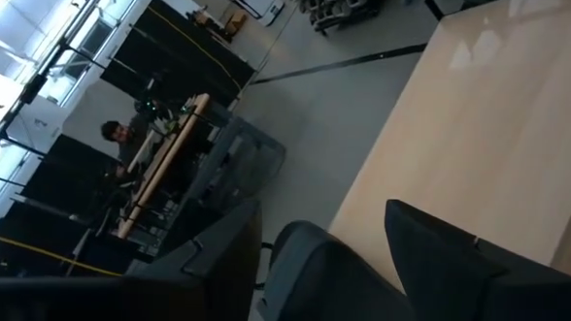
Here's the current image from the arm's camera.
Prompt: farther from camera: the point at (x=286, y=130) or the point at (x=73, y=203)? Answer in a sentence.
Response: Of the point at (x=286, y=130) and the point at (x=73, y=203), the one farther from the camera is the point at (x=73, y=203).

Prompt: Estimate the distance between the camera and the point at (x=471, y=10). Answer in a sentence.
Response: The scene depth at the point at (x=471, y=10) is 0.35 m.

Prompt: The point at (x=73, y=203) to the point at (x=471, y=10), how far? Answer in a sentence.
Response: The direct distance between the point at (x=73, y=203) and the point at (x=471, y=10) works out to 4.09 m.

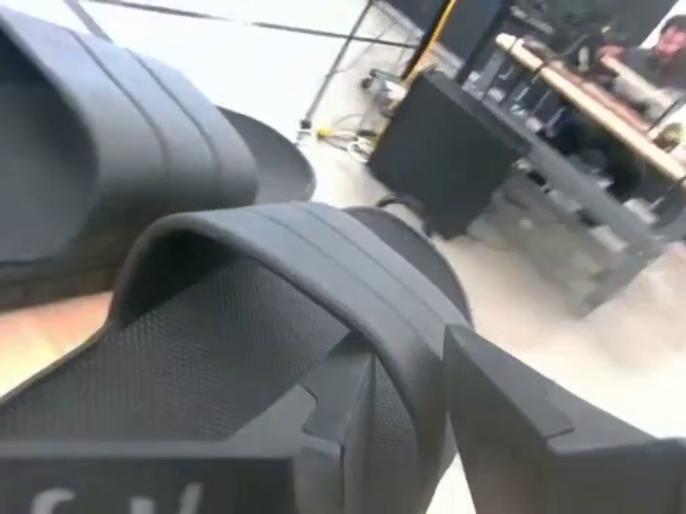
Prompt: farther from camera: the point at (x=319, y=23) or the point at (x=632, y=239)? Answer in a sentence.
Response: Of the point at (x=319, y=23) and the point at (x=632, y=239), the one farther from the camera is the point at (x=319, y=23).

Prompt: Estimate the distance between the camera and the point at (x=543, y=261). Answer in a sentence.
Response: The scene depth at the point at (x=543, y=261) is 2.46 m.

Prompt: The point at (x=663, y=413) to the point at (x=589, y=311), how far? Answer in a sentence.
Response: The direct distance between the point at (x=663, y=413) and the point at (x=589, y=311) works out to 0.56 m.

